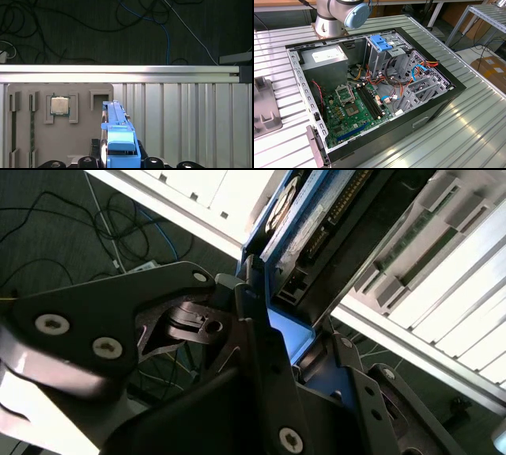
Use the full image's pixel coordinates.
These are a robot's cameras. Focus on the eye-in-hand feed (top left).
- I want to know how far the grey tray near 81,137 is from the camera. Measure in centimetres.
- It's about 36.6cm away.
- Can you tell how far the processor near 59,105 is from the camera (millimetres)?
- Its depth is about 355mm.
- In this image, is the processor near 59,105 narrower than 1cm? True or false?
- false
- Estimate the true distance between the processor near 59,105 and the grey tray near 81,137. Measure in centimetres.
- Somewhere around 7.8cm.
